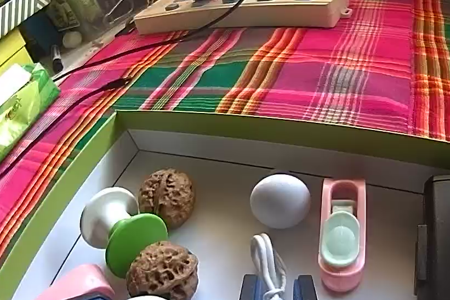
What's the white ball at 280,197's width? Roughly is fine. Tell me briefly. roughly 25 mm
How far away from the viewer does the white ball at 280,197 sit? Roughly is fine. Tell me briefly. The depth is 138 mm.
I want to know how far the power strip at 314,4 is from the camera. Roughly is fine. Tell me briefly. It's about 266 mm away.
